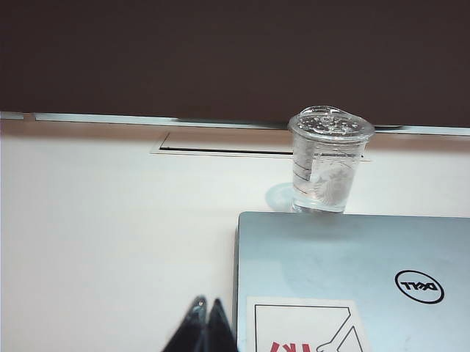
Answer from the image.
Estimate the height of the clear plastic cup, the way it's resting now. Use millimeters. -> 127 mm.
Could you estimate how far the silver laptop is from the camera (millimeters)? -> 309 mm.
